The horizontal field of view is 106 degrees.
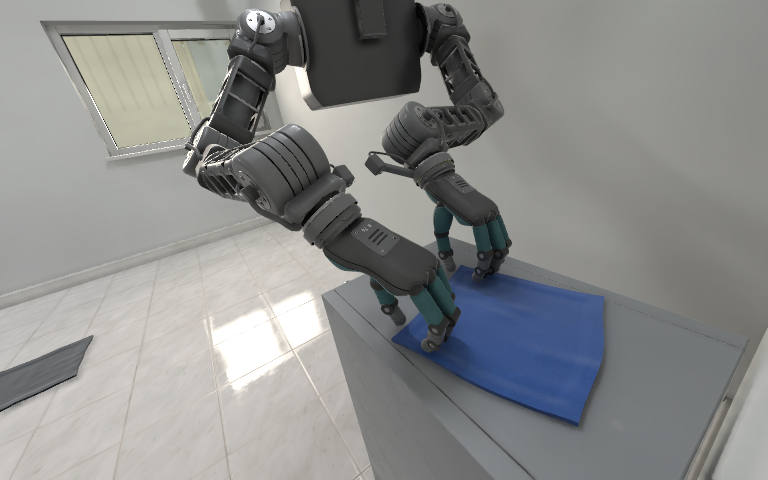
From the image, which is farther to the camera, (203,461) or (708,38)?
(203,461)

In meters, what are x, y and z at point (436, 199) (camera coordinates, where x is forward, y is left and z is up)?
(0.410, -0.074, 0.057)

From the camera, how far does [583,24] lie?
69.7cm

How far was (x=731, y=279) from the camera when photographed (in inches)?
25.15

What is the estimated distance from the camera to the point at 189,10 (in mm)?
2264

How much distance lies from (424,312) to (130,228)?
119.21 inches

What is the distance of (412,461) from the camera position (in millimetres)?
361

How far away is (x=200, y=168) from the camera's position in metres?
0.441

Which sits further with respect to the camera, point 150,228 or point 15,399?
point 150,228

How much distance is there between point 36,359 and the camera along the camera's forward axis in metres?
1.466

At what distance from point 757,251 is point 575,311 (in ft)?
1.975

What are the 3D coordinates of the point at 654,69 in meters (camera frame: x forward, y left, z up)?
(0.625, -0.582, 0.367)

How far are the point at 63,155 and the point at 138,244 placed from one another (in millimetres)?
779

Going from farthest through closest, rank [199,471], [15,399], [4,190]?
[4,190] > [15,399] > [199,471]

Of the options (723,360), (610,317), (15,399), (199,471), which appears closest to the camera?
(723,360)

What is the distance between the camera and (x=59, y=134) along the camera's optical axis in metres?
2.057

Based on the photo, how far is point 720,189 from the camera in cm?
60.6

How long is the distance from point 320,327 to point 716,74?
143.3 cm

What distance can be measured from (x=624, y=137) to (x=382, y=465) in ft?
2.967

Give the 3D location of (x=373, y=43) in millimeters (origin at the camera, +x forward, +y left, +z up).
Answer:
(734, 27, 497)

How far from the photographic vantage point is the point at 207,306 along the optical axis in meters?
1.696

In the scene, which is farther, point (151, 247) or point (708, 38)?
point (151, 247)

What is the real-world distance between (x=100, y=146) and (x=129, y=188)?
1.108 ft
